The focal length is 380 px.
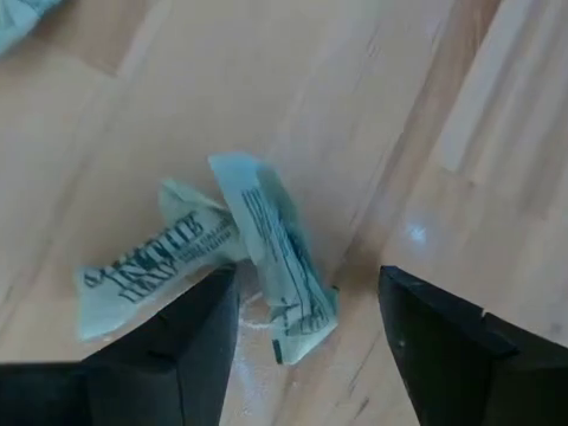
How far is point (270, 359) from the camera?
0.110 meters

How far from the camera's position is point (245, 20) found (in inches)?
4.58

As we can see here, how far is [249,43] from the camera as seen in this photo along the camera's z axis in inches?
4.57

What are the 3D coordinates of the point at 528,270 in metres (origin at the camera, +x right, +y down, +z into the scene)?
(0.074, 0.017, 0.117)

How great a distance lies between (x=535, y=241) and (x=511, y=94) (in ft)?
0.152

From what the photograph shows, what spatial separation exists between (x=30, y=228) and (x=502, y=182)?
14.1 centimetres

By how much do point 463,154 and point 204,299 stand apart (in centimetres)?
8.8

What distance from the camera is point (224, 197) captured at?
11.1 centimetres

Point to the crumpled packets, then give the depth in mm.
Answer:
(283, 297), 102 mm

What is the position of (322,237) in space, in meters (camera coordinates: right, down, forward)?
(0.011, 0.007, 0.114)

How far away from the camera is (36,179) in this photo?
109mm

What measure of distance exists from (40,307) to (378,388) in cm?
10.0

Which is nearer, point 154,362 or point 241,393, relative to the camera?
point 154,362

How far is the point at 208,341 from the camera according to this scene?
0.076 meters

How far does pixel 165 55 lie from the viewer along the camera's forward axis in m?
0.114

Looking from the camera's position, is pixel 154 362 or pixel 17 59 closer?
pixel 154 362

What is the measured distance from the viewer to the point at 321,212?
4.49 inches
